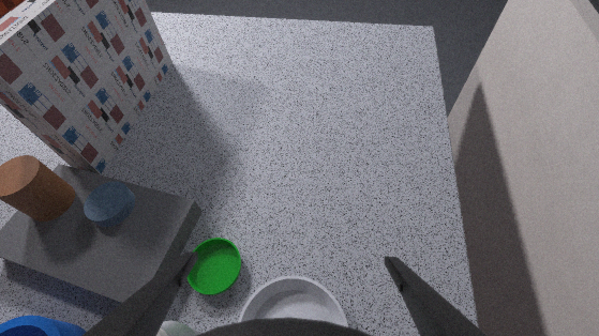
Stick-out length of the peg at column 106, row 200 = 0.016 meters
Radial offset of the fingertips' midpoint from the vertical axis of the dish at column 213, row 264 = 0.100 meters
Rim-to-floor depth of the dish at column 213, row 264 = 0.010 meters
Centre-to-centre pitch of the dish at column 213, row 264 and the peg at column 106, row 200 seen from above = 0.134 meters
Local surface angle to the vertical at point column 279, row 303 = 90°
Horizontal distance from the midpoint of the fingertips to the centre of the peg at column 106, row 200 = 0.235 meters
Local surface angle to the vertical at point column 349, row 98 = 90°
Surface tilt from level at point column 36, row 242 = 0°
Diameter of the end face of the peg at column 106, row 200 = 0.048 meters
